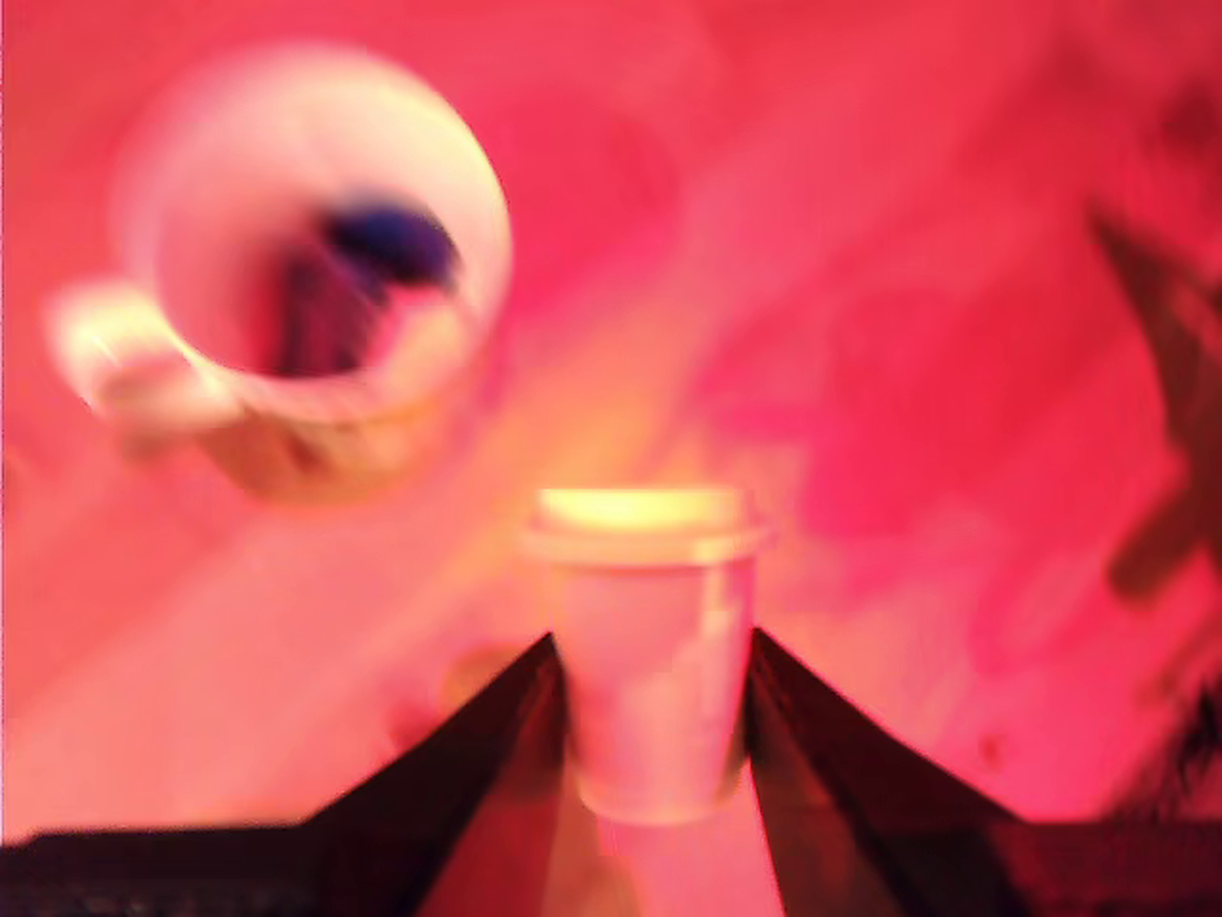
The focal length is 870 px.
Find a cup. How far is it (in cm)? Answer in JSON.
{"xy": [646, 568], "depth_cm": 10.4}
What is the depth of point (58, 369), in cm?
26.5
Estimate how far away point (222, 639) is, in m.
0.25
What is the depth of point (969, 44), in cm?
32.1
